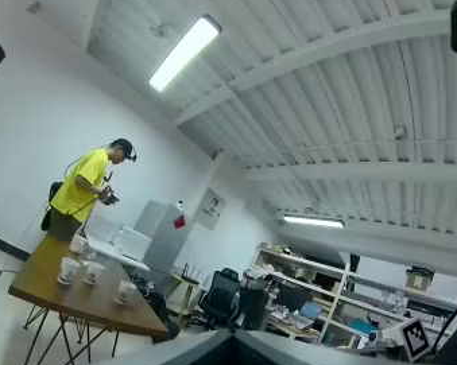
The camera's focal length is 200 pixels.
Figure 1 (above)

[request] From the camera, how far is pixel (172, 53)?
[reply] 1.73 m
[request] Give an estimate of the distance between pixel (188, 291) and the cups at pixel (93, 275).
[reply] 2.09 m
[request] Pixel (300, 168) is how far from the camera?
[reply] 2.91 m
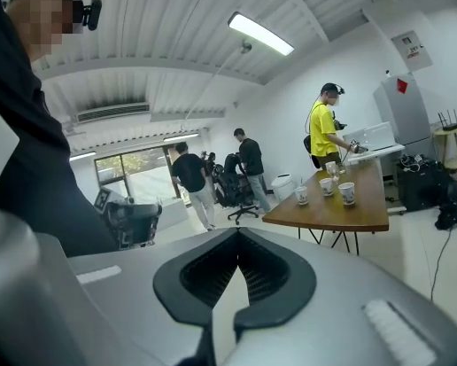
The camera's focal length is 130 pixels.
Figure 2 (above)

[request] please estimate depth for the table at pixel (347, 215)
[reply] 0.43 m
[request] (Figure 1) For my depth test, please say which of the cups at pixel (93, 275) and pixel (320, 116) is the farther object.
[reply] pixel (320, 116)
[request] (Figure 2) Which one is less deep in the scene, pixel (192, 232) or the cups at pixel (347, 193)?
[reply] the cups at pixel (347, 193)
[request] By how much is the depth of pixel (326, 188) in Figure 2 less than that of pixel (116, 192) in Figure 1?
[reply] 1.91 m
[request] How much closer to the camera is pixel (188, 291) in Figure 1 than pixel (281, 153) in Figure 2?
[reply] 0.41 m
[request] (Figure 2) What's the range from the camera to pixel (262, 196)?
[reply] 2.47 m
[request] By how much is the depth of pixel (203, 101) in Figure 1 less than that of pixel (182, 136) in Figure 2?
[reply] 1.58 m
